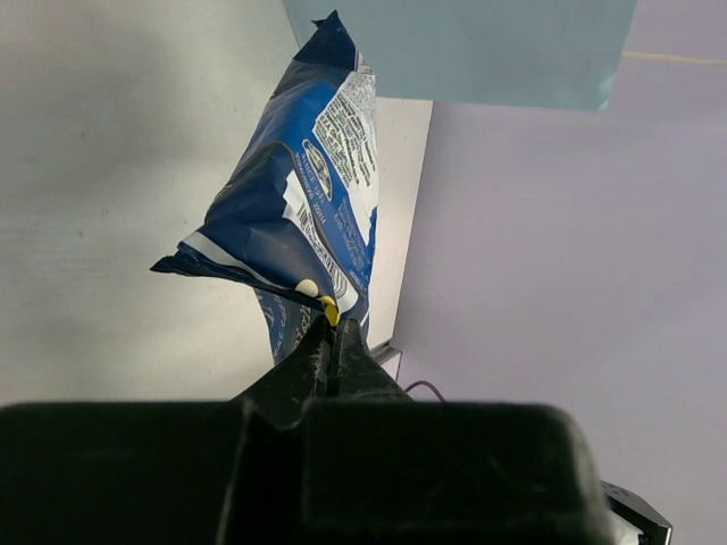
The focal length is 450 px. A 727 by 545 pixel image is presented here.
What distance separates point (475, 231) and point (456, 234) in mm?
37

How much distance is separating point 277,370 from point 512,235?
81.0cm

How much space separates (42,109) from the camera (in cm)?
22.7

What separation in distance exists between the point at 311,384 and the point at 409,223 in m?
0.766

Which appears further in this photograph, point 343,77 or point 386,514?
point 343,77

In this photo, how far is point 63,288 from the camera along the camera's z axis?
10.13 inches

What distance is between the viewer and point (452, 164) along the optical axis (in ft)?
2.840

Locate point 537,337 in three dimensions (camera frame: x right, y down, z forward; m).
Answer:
(0.343, 0.114, 0.833)

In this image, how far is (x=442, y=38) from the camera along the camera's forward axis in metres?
0.343

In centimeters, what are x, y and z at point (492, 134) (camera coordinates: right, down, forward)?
(25.8, -26.8, 83.5)

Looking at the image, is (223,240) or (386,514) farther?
(223,240)

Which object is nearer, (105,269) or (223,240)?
(223,240)

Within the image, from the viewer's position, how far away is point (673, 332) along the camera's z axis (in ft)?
2.456

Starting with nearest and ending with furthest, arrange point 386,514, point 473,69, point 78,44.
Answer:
point 386,514 → point 78,44 → point 473,69

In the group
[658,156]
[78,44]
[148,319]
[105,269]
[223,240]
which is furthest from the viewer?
[658,156]

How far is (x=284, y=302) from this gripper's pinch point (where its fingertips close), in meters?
0.021

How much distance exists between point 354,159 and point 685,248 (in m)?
0.791

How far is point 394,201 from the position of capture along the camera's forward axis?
0.740 m

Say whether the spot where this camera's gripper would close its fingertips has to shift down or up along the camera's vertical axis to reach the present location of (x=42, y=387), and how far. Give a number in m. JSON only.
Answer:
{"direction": "down", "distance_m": 0.048}

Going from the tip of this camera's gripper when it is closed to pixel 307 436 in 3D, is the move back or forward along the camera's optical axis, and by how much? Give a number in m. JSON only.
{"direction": "back", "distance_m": 0.107}

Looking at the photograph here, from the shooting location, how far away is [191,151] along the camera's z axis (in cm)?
32.4

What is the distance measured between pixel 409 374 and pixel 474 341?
0.504 ft

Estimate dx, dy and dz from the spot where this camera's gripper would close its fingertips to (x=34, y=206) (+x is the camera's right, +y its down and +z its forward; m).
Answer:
(-0.164, -0.054, 0.084)

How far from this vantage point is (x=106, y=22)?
0.812 feet

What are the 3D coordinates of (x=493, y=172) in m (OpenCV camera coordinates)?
(0.261, -0.198, 0.839)

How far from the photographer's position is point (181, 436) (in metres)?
0.032

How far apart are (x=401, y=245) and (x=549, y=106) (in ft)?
1.569
